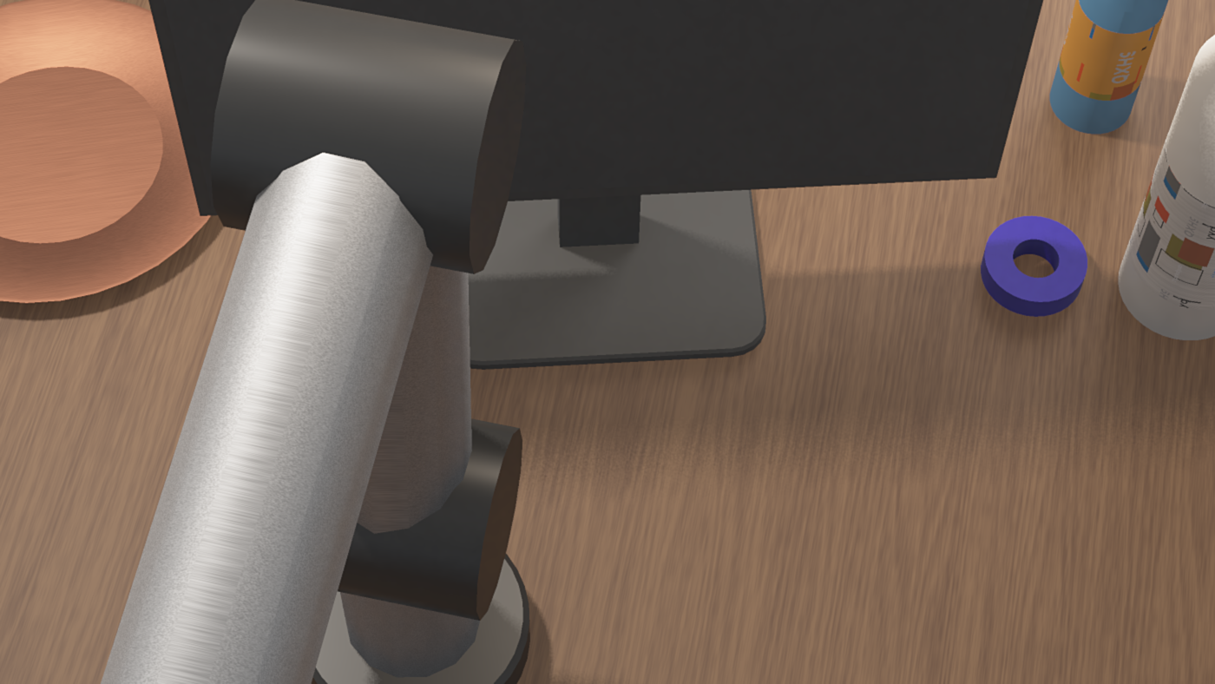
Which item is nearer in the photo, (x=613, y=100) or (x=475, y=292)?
(x=613, y=100)

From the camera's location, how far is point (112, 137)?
1694 millimetres

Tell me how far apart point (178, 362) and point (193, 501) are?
63.2 centimetres

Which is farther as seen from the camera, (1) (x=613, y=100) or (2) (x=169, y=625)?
(1) (x=613, y=100)

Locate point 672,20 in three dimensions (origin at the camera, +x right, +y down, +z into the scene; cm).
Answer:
(3.9, -19.3, 142.3)

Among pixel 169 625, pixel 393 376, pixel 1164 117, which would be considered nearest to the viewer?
pixel 169 625

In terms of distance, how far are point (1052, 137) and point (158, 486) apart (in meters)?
0.679

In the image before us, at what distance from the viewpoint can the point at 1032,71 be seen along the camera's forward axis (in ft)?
5.710

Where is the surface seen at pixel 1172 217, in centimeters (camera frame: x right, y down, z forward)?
(36.4, -8.0, 152.6)

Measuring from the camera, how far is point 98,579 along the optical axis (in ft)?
4.983

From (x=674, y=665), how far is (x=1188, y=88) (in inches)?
18.84

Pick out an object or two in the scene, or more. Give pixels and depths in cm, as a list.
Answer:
- monitor (674, 132): 152.0 cm

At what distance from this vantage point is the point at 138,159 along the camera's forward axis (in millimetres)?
1685

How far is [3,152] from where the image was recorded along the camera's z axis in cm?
168.6

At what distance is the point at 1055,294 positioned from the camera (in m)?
1.617

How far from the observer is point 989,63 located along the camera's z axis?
4.857 ft

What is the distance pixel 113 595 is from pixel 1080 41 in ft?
2.470

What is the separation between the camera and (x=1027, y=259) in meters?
1.655
